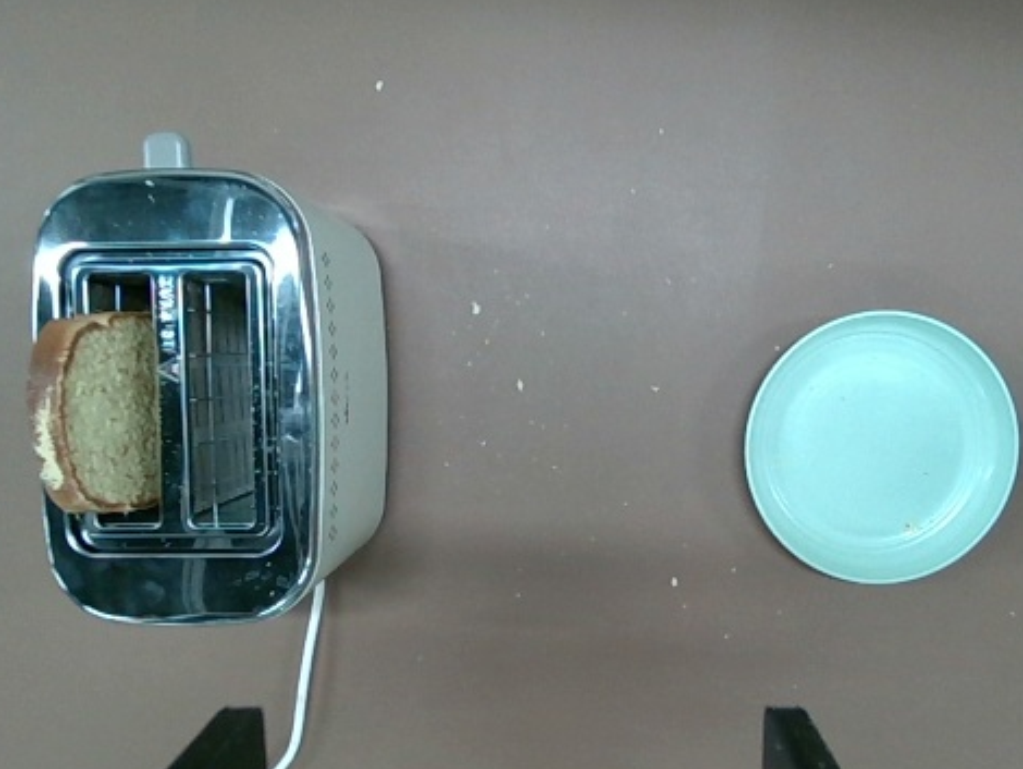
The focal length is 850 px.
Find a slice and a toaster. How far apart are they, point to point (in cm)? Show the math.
Slice: pixel (92, 380), depth ≈ 42.4 cm
Toaster: pixel (255, 286), depth ≈ 44.6 cm
Gap across the image ≈ 9.0 cm
Depth gap = 44.6 - 42.4 = 2.2 cm
Straight-line distance = sqrt(gap across the image^2 + depth gap^2) = sqrt(9.0^2 + 2.2^2) = 9.3 cm
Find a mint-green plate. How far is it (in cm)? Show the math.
Location: (880, 445)
Edge pixels: (745, 447), (1017, 447)
Apparent size = 1017 - 745 = 272 px
Real size ≈ 19.9 cm
Depth = focal length * real size / apparent size = 850 * 19.9 / 272 = 62.2 cm
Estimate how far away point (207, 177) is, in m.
0.445
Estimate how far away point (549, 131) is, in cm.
61.9
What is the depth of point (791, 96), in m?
0.615
